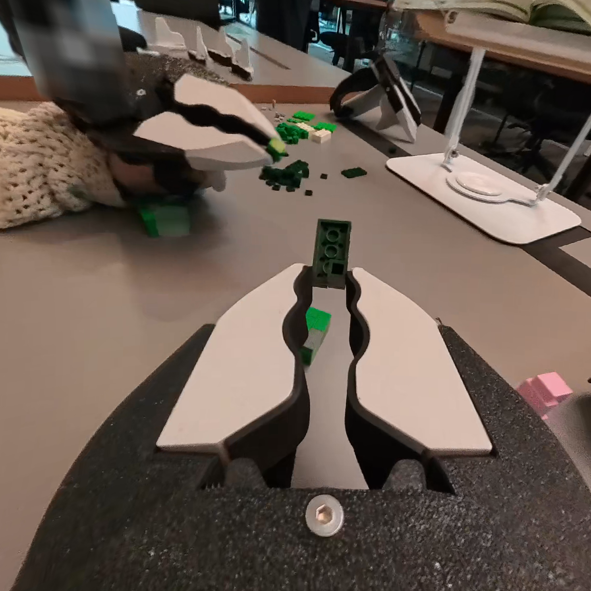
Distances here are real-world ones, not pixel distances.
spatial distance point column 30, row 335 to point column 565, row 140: 105.7 inches
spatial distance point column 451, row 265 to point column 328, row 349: 6.2 inches
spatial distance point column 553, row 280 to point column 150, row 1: 61.6 inches
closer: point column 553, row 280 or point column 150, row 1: point column 553, row 280
